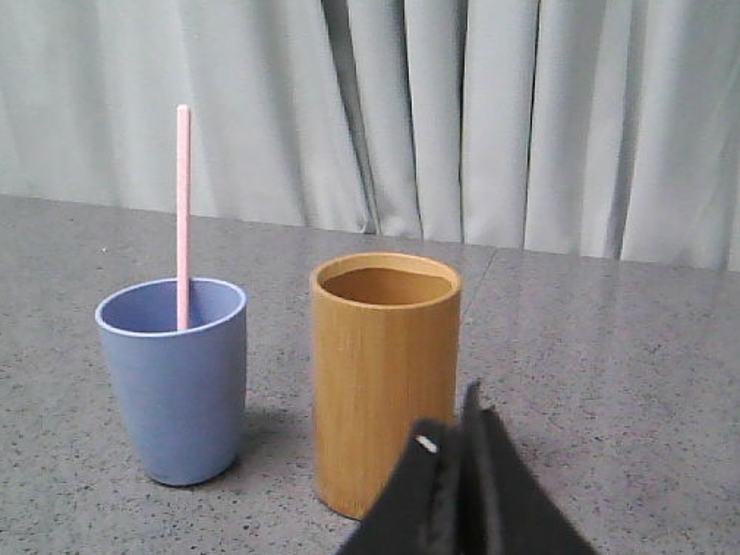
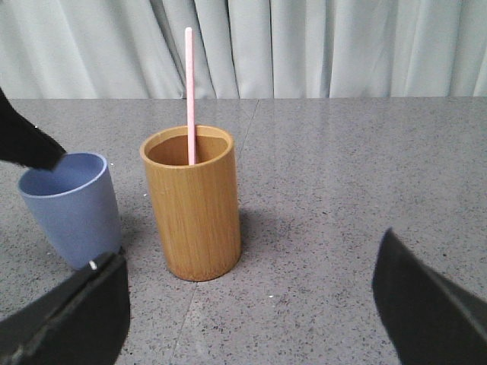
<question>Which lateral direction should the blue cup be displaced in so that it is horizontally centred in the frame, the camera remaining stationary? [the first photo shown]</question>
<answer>Right.</answer>
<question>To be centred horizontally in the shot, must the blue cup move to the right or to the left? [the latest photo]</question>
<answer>Right.</answer>
